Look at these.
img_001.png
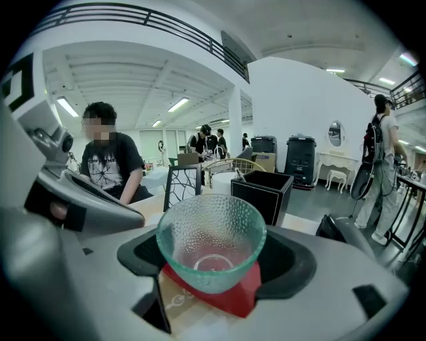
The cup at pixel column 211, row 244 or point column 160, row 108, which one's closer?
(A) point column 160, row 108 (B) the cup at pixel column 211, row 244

(B)

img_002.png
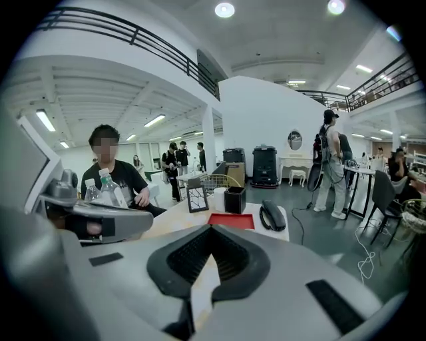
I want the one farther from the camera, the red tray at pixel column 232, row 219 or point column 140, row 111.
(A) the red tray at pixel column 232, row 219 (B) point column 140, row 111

(B)

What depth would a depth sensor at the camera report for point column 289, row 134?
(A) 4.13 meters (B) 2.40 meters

(B)

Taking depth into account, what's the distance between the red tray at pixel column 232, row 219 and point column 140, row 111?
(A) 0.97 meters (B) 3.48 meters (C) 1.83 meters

(B)

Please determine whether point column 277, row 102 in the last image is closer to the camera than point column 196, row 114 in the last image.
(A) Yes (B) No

(A)

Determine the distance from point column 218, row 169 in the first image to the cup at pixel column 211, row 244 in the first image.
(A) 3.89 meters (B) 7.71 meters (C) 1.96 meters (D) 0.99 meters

(C)

